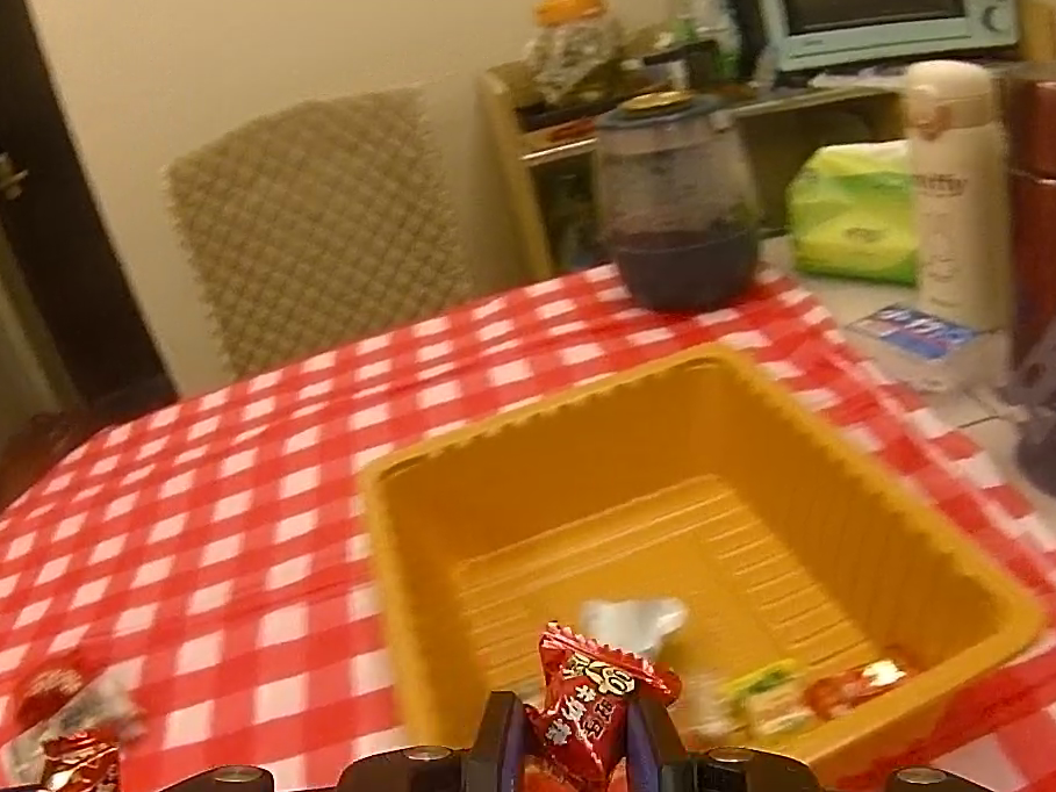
### Suppose a straight sweep across the picture passes the bright red candy @ column 589, row 722 and then the tissue pack. Does it end on the right or left side?
right

### If we keep only the pixel columns to the left of the white bottle @ column 955, row 194's center, is the yellow-green sweet's center kept?
yes

### Suppose the white bottle @ column 955, row 194 and the bright red candy @ column 589, row 722 trade spots. Would the white bottle @ column 955, row 194 then be the one farther left in the image?
yes

### A robot reported the tissue pack as the less distant object compared with the bright red candy @ column 589, row 722. Was that report accurate?
no

### Scanning the photo from its left edge to its right, does the centre come after or before the yellow-green sweet?
before

### Which wording, closer to or farther from, turns 'the bright red candy @ column 589, row 722 is ___ the lens than the yellow-green sweet' into an incorrect statement?
farther from

